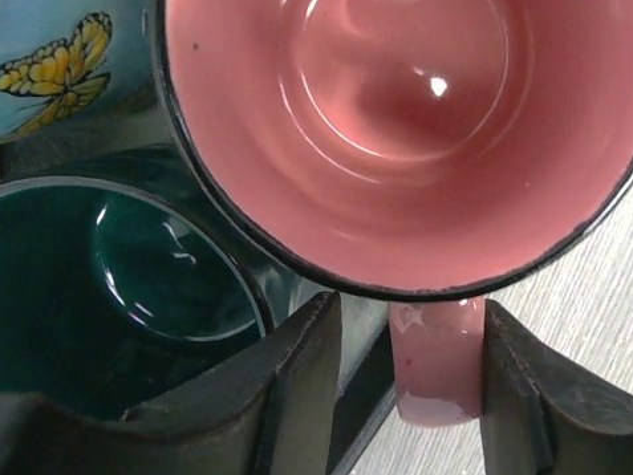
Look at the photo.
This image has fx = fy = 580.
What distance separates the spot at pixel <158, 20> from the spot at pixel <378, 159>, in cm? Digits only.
5.3

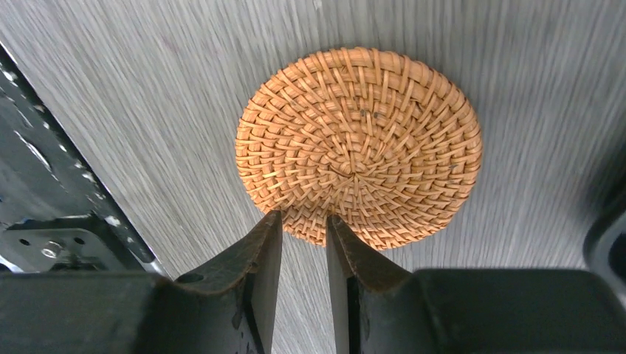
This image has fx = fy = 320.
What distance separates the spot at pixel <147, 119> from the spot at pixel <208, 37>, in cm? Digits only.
4.9

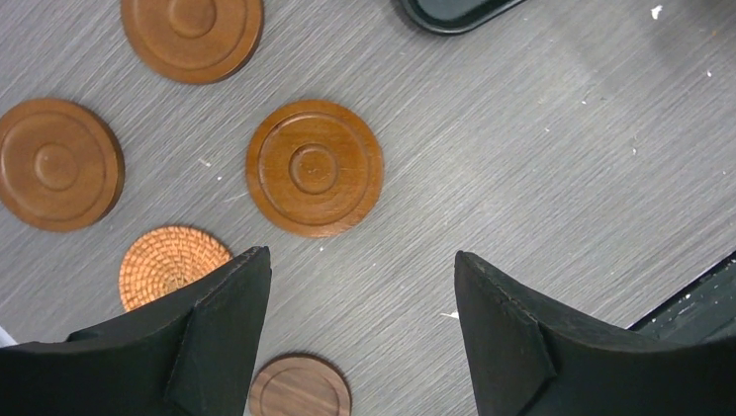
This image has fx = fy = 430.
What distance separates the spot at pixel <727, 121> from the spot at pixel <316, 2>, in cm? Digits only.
33.2

